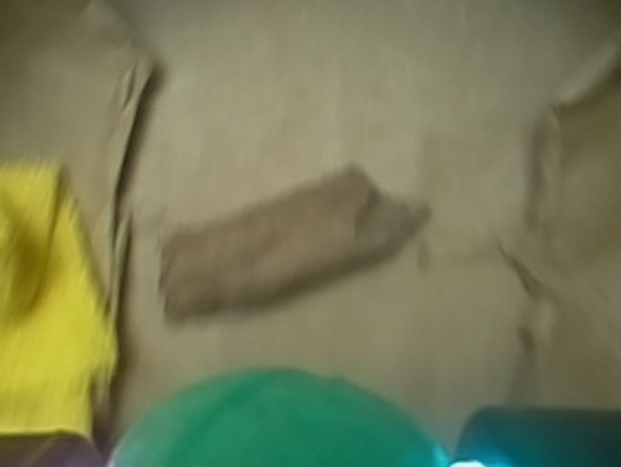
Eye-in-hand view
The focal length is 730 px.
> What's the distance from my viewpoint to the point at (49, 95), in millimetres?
180 millimetres.
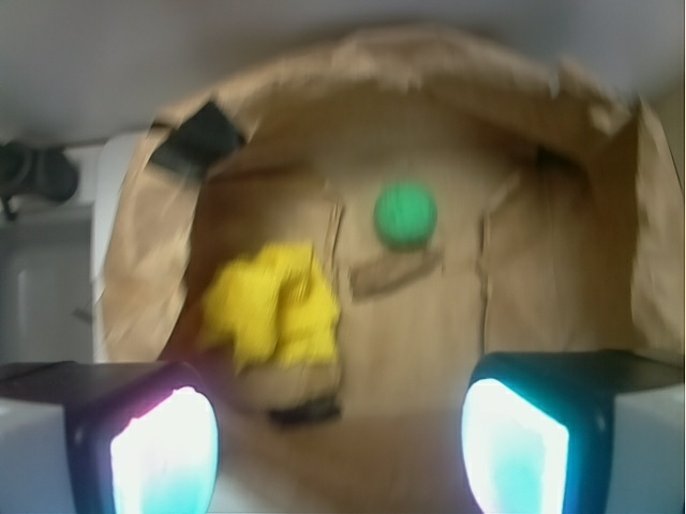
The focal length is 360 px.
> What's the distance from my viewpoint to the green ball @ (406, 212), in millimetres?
219 millimetres.
